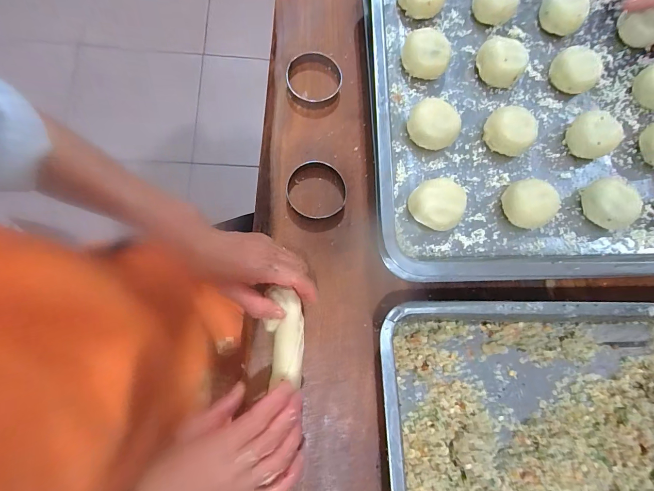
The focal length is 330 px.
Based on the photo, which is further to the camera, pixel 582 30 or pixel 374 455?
pixel 582 30

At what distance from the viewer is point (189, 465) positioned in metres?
0.254

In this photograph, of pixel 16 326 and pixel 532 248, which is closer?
pixel 16 326

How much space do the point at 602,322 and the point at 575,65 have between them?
0.293 m

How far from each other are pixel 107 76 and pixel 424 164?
51.00 inches

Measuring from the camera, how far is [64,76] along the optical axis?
110.7cm

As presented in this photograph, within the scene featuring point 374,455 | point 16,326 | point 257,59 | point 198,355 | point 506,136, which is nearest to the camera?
point 16,326

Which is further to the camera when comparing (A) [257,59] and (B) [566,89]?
(A) [257,59]

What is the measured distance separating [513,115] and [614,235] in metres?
0.177

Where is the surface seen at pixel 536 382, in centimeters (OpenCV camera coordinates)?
(22.6, 14.9, 35.4)

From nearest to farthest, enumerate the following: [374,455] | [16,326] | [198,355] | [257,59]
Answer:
1. [16,326]
2. [374,455]
3. [198,355]
4. [257,59]

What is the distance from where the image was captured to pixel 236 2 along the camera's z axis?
1.292 metres

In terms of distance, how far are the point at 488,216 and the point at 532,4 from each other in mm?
294

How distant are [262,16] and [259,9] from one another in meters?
0.051

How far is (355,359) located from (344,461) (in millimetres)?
96

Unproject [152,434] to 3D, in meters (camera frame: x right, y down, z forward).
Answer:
(-0.177, 0.192, 0.332)

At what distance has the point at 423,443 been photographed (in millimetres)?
321

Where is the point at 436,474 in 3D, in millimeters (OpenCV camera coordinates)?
(104, 218, 311)

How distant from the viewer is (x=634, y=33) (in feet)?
1.380

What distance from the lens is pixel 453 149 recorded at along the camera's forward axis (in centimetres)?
36.5

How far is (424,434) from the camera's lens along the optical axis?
0.323 m

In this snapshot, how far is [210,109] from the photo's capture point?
119.6cm

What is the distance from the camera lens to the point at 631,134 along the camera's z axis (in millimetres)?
397
